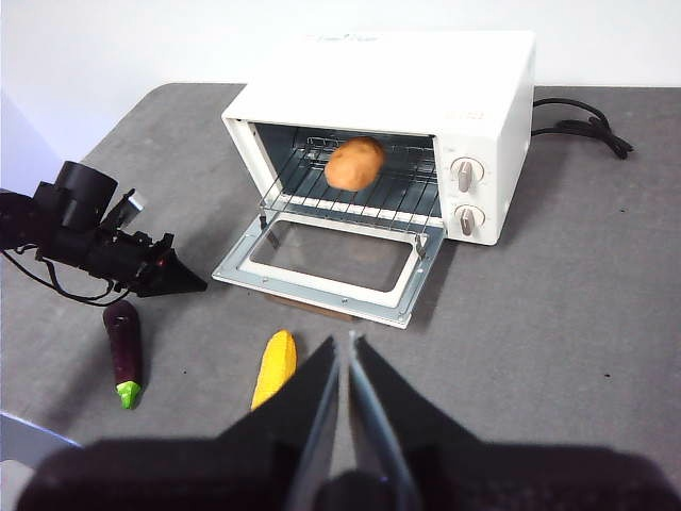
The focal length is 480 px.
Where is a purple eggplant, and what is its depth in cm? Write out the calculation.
Pixel: (125, 346)
Edges: (118, 302), (136, 403)
Apparent size = √((136 - 118)² + (403 - 302)²) = 103 px
Physical size ≈ 14.8 cm
Distance = focal length · physical size / apparent size = 480 · 14.8 / 103 = 69.0 cm
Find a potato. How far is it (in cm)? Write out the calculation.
Pixel: (354, 162)
Edges: (332, 153), (377, 175)
Apparent size = √((377 - 332)² + (175 - 153)²) = 50 px
Physical size ≈ 6.6 cm
Distance = focal length · physical size / apparent size = 480 · 6.6 / 50 = 63.4 cm
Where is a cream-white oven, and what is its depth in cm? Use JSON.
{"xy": [427, 64], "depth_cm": 60.1}
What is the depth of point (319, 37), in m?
0.707
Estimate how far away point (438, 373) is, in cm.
56.0
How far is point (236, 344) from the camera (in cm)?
64.8
